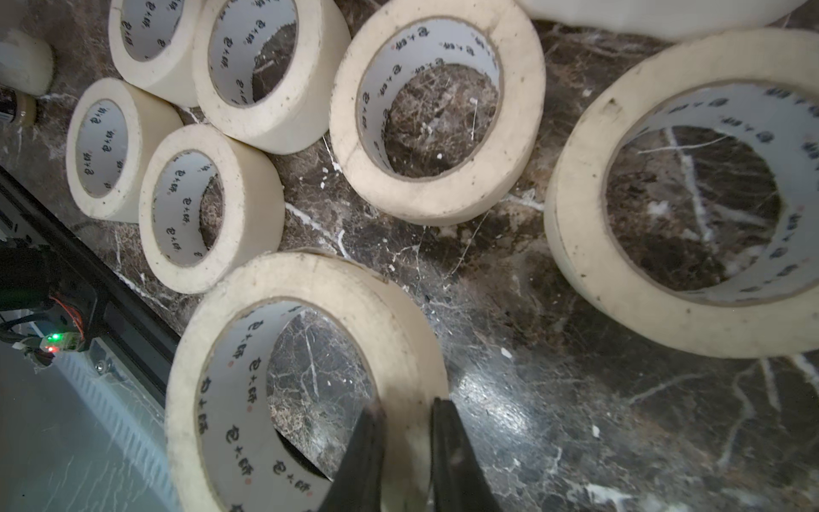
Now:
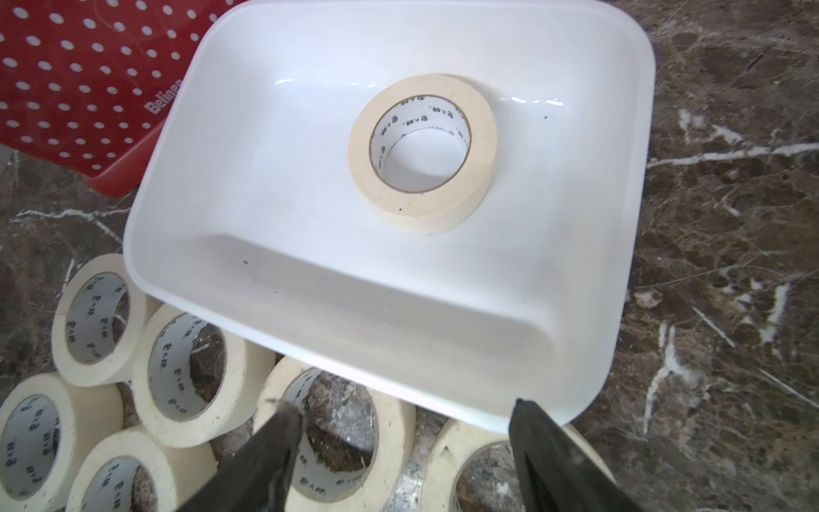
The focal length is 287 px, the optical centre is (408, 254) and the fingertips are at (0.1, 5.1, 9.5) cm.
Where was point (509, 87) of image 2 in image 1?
out of view
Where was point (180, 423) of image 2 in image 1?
[245, 109]
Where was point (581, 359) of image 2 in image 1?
out of view
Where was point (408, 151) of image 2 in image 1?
out of view
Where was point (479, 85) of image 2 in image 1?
out of view
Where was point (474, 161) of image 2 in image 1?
out of view
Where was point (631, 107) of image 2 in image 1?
out of view
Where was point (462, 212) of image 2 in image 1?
out of view
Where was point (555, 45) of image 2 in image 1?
out of view
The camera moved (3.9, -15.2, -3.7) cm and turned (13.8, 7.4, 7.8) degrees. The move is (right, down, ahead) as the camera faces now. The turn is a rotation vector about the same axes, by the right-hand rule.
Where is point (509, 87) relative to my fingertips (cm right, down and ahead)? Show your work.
Same point in image 1: out of view, so can't triangulate
Depth ≈ 24.4 cm
Right of the camera ≈ 8.6 cm
Down from the camera ≈ -13.2 cm
From the fingertips = (right, down, depth) - fingertips = (8.6, -13.2, 24.4) - (0.1, 5.1, 9.5) = (8.5, -18.3, 14.9) cm
If I closed now, would that point be between the fingertips? no
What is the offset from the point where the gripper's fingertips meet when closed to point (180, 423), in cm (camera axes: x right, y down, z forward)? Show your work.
Same point in image 1: (245, 109)
Lens distortion: small, but non-square pixels can throw off triangulation
Depth ≈ 22.8 cm
Right of the camera ≈ -18.1 cm
Down from the camera ≈ 12.6 cm
From the fingertips = (right, down, depth) - fingertips = (-18.1, 12.6, 22.8) - (0.1, 5.1, 9.5) = (-18.2, 7.5, 13.3) cm
If I closed now, would that point be between the fingertips? no
